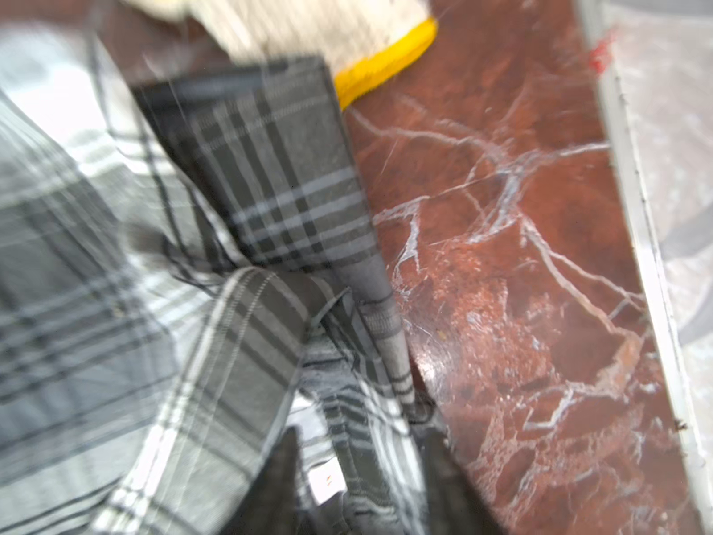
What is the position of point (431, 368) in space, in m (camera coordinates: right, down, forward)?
(0.040, 0.050, 0.159)

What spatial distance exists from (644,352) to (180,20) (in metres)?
0.276

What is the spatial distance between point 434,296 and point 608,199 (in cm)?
10.1

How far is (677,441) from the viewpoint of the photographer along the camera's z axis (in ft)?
0.589

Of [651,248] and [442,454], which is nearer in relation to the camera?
[442,454]

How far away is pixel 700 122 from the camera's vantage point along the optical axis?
0.145 metres

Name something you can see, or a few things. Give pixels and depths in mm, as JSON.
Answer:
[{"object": "grey plaid shirt", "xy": [78, 277], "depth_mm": 125}]

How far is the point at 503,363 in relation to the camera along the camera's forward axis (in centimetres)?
16.1

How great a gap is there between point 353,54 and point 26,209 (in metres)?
0.140

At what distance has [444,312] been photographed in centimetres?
15.4

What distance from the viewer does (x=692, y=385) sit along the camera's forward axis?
0.584ft

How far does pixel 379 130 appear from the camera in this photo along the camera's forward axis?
0.449 feet

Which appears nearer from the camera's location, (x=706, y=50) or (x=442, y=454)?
(x=442, y=454)

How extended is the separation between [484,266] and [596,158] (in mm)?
75

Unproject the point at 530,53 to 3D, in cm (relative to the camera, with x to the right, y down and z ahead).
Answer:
(8.1, -9.2, 13.7)

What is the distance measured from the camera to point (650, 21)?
0.460 ft

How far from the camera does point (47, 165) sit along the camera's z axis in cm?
11.1

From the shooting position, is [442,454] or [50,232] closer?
[442,454]
